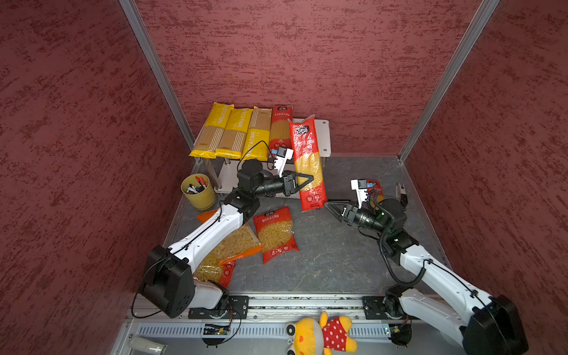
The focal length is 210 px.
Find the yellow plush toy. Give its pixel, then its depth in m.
(311, 335), 0.642 m
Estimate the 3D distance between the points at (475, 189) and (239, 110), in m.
0.948
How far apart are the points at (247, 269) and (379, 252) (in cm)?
51.0
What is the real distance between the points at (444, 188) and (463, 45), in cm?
55.8
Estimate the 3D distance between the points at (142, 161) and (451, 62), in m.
1.271
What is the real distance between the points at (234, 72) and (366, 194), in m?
0.715
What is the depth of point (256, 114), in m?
0.858
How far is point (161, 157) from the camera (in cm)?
92.6
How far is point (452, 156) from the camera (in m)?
0.895
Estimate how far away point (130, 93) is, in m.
0.748
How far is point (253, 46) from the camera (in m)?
0.811
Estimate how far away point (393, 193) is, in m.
1.077
